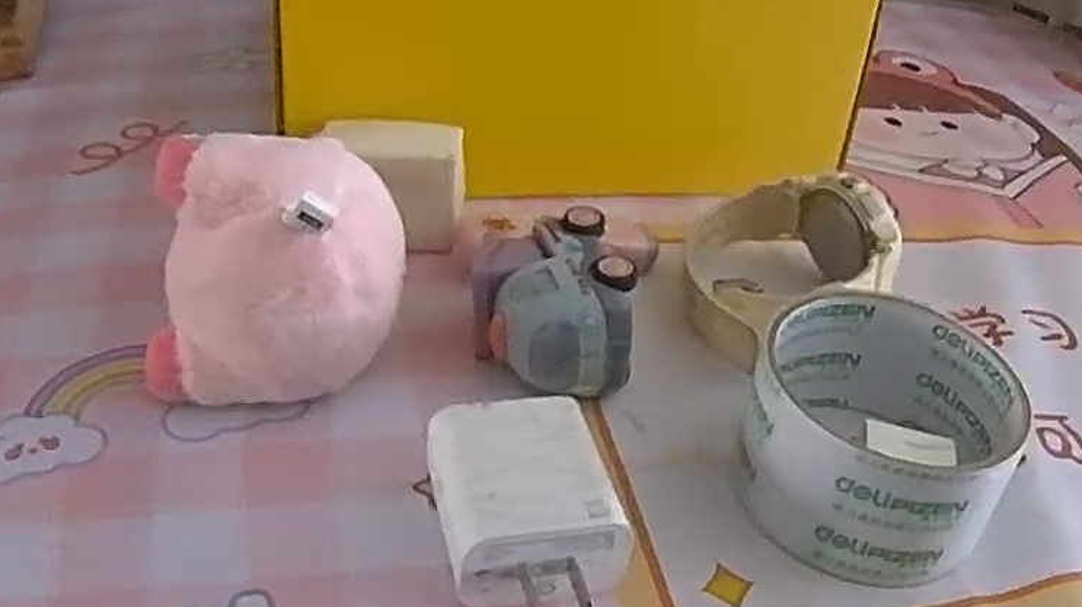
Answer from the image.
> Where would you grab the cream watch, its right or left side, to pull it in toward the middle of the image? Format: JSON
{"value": "left"}
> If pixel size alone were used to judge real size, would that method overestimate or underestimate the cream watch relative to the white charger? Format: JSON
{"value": "underestimate"}
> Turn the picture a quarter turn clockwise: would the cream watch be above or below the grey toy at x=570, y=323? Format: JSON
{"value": "below"}
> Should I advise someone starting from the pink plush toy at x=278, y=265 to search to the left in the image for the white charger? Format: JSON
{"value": "no"}
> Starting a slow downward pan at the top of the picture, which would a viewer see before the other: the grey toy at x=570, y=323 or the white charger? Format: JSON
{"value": "the grey toy"}
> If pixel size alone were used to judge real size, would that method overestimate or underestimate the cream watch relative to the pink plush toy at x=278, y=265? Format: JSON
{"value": "underestimate"}
